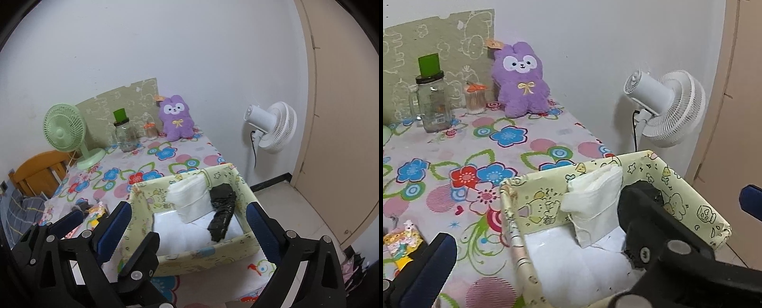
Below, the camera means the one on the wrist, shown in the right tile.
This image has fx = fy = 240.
What is the depth value of the purple plush bunny seen at (521, 80)? -> I'd say 57.8 centimetres.
Let me know the depth of the table seen at (490, 167). -> Somewhere near 41.3 centimetres.
Work out how far the spot at (615, 39) is from the camera's viewpoint. -> Close to 76.7 centimetres.
For the spot at (467, 72) and the spot at (616, 133), whose distance to the camera is larger? -> I think the spot at (616, 133).
In this picture, how far from the camera is the spot at (460, 288)? -> The depth is 21.9 centimetres.
What depth does the camera see the spot at (652, 17) at? -> Its depth is about 77.3 centimetres.
Depth to the spot at (451, 258), please. -> Close to 9.4 centimetres.
